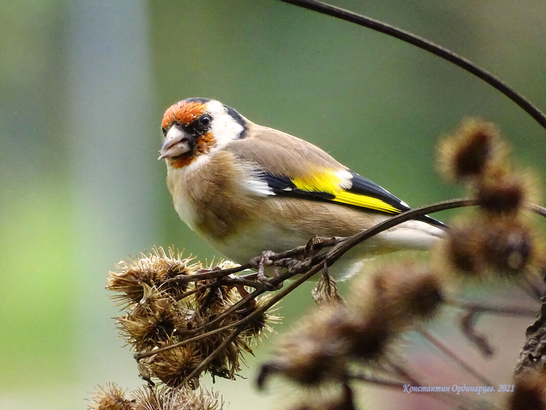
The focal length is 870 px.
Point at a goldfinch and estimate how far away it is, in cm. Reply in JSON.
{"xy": [274, 190], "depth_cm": 32.2}
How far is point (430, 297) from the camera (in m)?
0.21
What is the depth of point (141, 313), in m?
0.27
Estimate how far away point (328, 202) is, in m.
0.33
